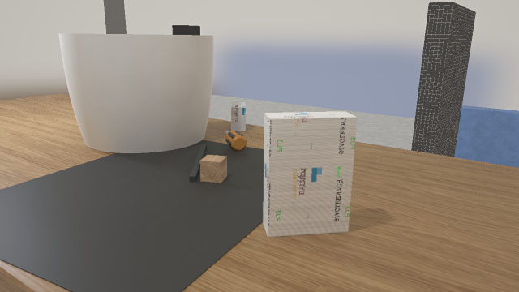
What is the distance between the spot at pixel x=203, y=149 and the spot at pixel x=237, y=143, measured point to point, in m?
0.057 m
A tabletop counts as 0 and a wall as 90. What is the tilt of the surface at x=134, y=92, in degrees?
84 degrees
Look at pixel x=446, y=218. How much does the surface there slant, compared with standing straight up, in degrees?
90 degrees
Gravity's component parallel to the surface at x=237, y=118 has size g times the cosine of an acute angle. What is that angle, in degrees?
0 degrees
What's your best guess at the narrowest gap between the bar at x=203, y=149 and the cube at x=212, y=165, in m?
0.006 m
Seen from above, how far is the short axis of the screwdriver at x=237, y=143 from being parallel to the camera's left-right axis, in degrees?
20 degrees
